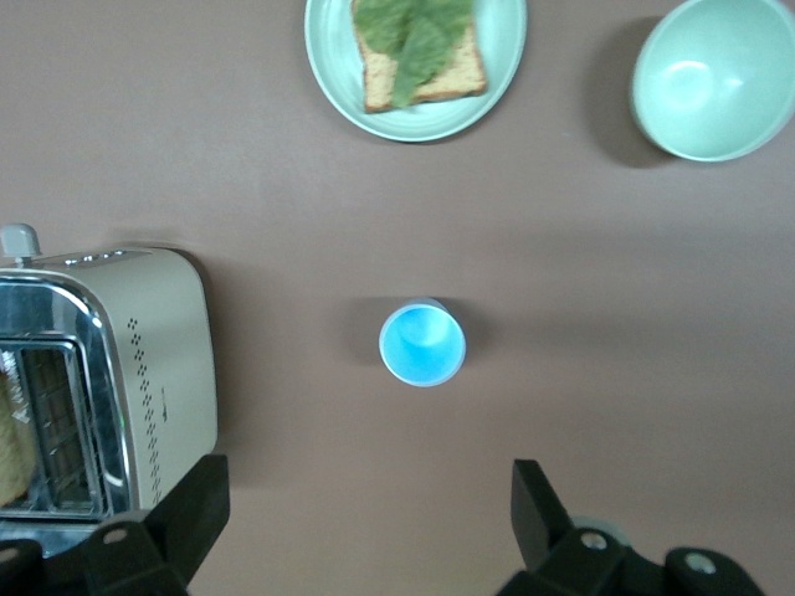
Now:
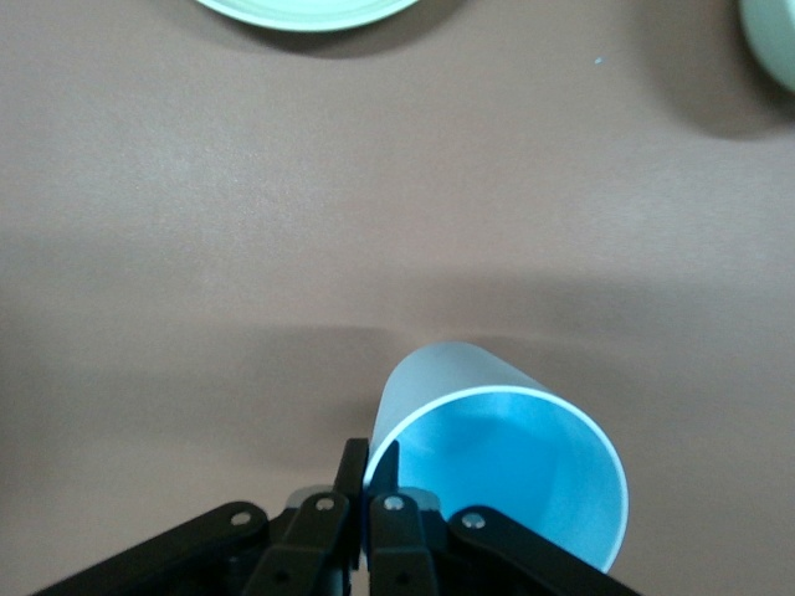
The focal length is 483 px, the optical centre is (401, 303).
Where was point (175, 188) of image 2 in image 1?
[357, 213]
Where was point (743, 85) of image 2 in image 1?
[642, 140]
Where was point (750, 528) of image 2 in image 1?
[659, 371]
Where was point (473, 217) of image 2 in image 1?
[504, 217]
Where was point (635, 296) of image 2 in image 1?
[590, 252]
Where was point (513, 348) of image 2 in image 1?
[528, 282]
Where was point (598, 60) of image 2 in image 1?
[565, 133]
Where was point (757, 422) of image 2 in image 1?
[660, 315]
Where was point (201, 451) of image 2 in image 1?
[373, 341]
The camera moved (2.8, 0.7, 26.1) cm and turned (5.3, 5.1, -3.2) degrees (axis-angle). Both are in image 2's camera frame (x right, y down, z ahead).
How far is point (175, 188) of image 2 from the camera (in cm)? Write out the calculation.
In image 1: (357, 213)
Lens distortion: small
Corrected for the turn = (357, 213) rotated by (-5.3, -5.1, 3.2) degrees = (318, 254)
Disparity in x = 318 − 175 = 143 px
Pixels from centre = 318 − 401 = -83 px
Depth = (focal length × move right − pixels from centre × move ahead) ÷ disparity = (483 × 2.8 − (-83) × 26.1) ÷ 143 = (1352.4 − (-2166.3)) ÷ 143 = 3518.7 ÷ 143 = 24.6 cm
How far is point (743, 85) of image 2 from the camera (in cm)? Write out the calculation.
In image 1: (642, 140)
Lens distortion: small
Corrected for the turn = (642, 140) rotated by (-5.3, -5.1, 3.2) degrees = (592, 205)
Disparity in x = 592 − 743 = -151 px
Pixels from centre = 592 − 401 = 191 px
Depth = (focal length × move right − pixels from centre × move ahead) ÷ disparity = (483 × 2.8 − 191 × 26.1) ÷ (-151) = (1352.4 − 4985.1) ÷ (-151) = -3632.7 ÷ (-151) = 24.1 cm
